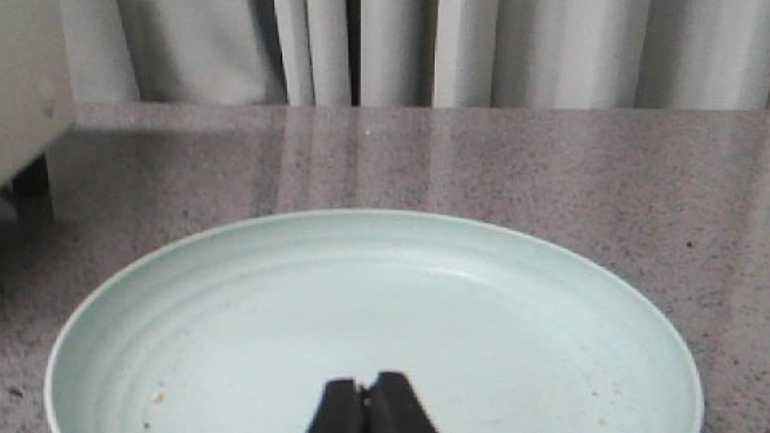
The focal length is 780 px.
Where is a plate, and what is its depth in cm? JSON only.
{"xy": [549, 374], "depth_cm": 27.6}
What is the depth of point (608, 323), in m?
0.286
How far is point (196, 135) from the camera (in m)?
0.524
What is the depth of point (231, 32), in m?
0.612
